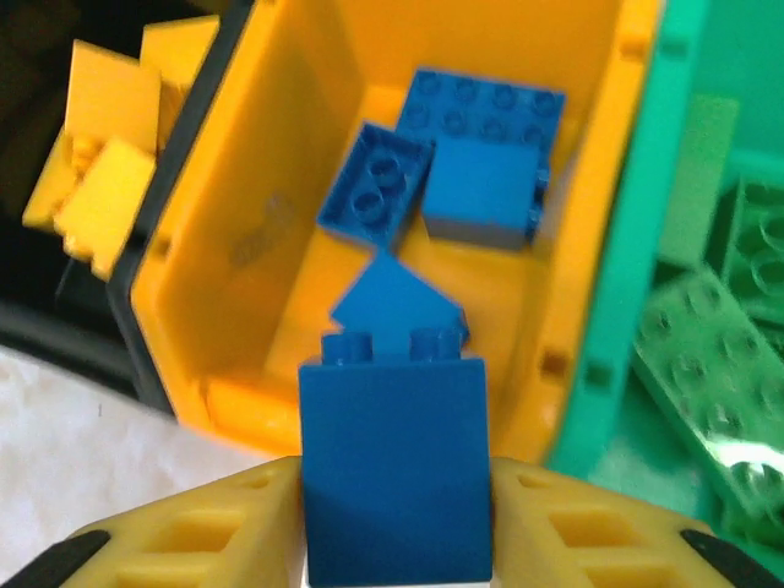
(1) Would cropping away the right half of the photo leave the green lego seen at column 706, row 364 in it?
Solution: no
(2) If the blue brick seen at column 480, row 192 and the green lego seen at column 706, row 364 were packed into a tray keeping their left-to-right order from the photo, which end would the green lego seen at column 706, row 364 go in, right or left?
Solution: right
